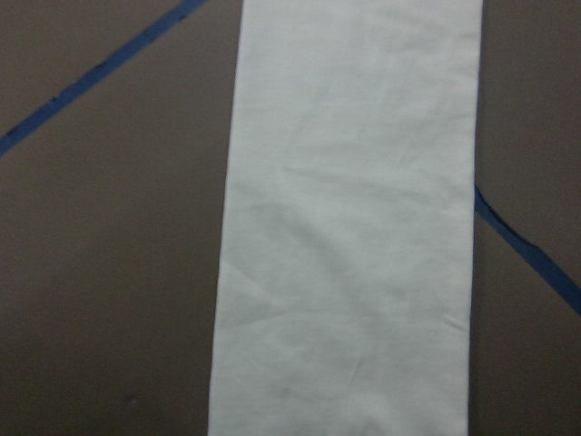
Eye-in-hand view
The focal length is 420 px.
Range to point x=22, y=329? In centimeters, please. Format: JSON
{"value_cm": 21.3}
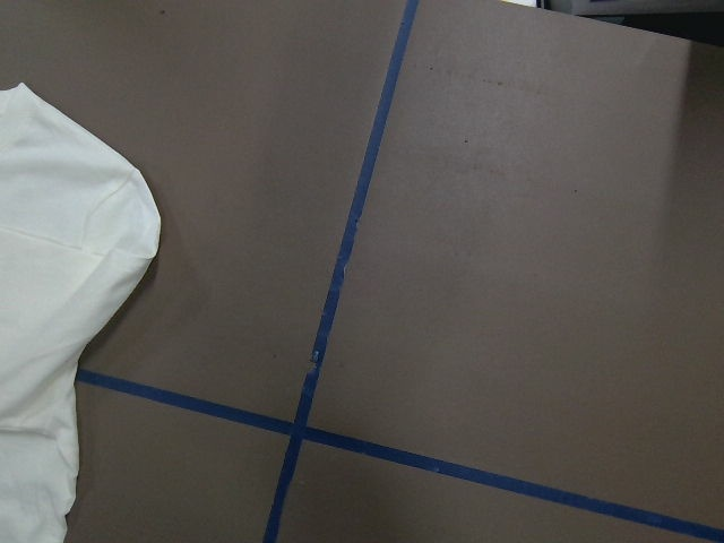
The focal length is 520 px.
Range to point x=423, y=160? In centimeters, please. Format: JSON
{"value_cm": 44.2}
